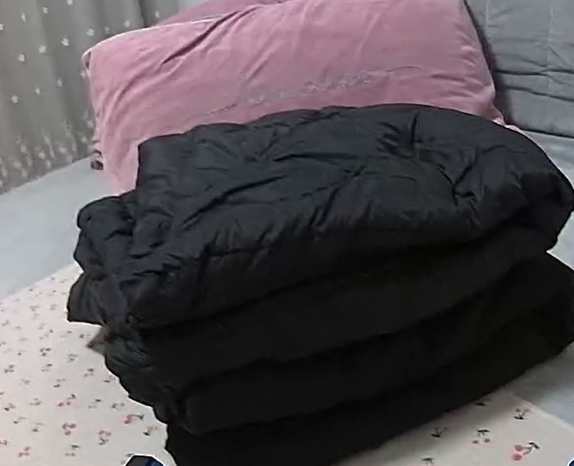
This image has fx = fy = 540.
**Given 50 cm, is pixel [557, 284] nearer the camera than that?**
yes

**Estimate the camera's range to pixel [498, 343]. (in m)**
Roughly 0.337 m from the viewpoint.

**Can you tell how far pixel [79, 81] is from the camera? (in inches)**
Its depth is about 89.1 in.

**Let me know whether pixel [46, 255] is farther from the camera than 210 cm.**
no

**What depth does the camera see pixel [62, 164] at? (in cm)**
Its depth is about 231.1 cm.

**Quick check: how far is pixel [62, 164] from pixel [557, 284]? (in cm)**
234.6 cm

